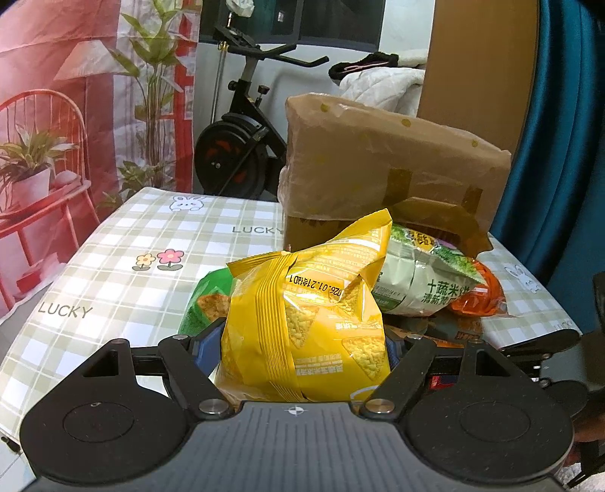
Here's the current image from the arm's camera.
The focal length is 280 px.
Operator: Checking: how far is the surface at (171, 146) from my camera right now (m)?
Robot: 1.018 m, roughly.
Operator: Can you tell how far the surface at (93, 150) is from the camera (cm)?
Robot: Its depth is about 70.5 cm.
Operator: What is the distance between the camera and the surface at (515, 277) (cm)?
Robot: Around 44.2 cm.
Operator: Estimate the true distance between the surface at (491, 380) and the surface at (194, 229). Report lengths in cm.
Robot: It's about 46.5 cm.
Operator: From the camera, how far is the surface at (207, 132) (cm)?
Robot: The camera is 134.6 cm from the surface at (207, 132).
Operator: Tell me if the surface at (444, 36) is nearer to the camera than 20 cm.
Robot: No
